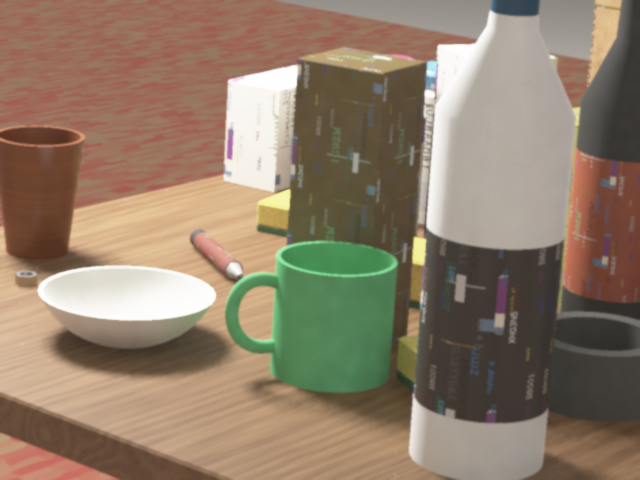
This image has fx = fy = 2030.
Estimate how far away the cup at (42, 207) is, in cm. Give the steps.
Physical size ≈ 11.8 cm
Edge pixels: (42, 126), (42, 259)
Size in the image = 259 - 126 = 133 px
Distance from the camera = focal length · physical size / size in the image = 2030 · 11.8 / 133 = 180.1 cm
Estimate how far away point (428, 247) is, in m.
1.290
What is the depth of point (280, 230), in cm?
182.3
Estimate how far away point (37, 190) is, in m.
1.686
